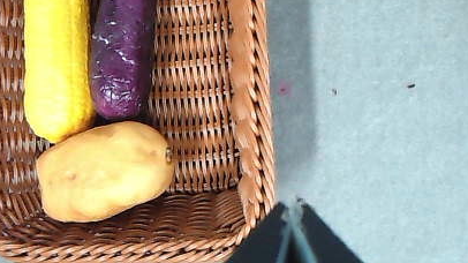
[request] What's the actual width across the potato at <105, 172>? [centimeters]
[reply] ~5.6 cm
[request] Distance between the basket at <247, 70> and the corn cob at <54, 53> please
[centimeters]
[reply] ~12.6 cm
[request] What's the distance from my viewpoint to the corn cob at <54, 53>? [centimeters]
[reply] ~32.6 cm
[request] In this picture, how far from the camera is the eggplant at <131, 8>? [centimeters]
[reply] ~32.8 cm
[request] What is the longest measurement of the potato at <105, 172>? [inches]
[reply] ~3.4 in
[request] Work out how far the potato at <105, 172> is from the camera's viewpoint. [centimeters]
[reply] ~31.6 cm
